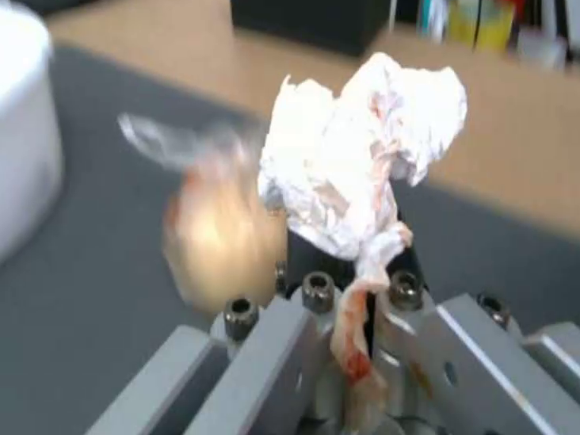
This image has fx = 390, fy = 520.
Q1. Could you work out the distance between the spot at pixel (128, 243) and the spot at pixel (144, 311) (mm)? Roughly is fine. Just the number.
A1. 60

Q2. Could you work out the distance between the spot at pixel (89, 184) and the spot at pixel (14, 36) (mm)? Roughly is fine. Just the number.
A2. 124

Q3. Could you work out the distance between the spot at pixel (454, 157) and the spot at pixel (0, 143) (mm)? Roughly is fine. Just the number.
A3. 374

